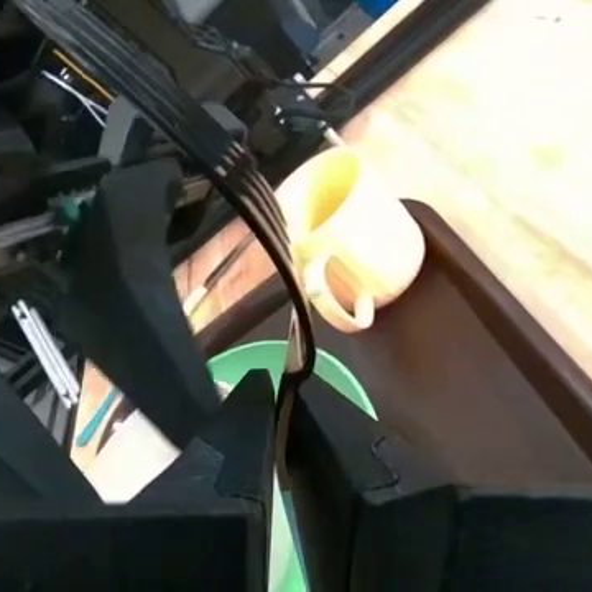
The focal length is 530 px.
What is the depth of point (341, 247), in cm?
33.0
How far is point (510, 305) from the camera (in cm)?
28.4
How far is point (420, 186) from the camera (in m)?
0.434
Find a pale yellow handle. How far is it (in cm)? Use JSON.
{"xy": [347, 321], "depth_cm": 33.0}
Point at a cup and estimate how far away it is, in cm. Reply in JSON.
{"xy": [354, 232], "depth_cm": 32.6}
